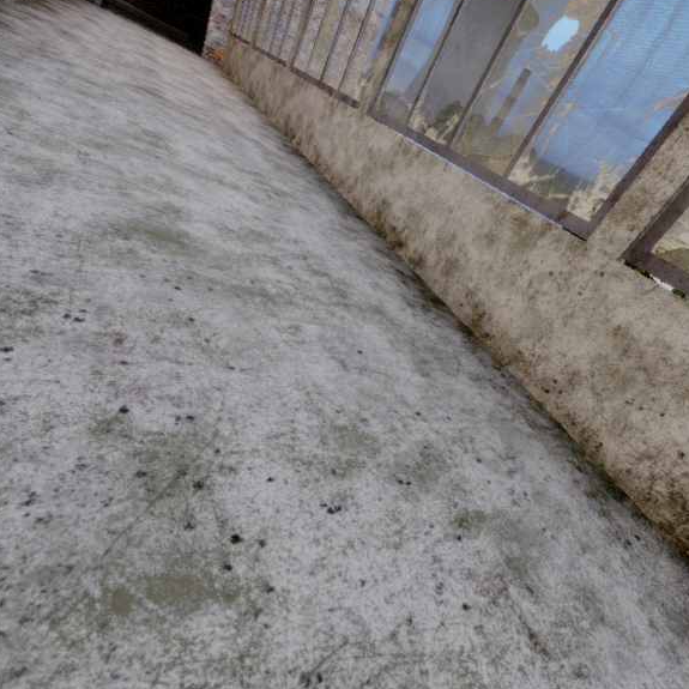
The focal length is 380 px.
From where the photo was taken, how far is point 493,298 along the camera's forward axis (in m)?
2.45

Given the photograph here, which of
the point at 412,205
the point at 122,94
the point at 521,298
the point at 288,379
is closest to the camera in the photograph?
the point at 288,379

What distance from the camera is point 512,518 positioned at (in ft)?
4.18

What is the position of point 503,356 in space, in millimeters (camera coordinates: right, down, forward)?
(988, 73, 2339)

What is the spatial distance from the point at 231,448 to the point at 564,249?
202 cm

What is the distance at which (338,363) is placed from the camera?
5.18 ft

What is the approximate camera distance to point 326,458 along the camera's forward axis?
1.15 m

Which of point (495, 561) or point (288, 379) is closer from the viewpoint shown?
point (495, 561)

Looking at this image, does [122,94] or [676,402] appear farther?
[122,94]

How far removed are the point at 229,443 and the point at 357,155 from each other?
3.86 meters

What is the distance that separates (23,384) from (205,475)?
0.48 metres

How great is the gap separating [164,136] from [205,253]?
195 centimetres

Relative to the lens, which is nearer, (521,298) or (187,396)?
(187,396)

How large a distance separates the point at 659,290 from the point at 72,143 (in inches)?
124

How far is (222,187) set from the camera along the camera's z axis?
2.73 metres

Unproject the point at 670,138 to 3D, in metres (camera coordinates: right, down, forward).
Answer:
(1.50, -0.95, 1.72)

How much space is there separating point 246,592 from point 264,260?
5.30ft

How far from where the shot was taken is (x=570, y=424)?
6.42ft

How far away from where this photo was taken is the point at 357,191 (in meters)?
4.03

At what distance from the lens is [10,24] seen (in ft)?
12.9

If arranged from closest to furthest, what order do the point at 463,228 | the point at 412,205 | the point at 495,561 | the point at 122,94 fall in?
1. the point at 495,561
2. the point at 463,228
3. the point at 412,205
4. the point at 122,94

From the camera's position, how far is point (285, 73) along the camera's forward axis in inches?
251

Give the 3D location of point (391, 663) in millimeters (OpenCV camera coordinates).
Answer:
(97, 654, 782)
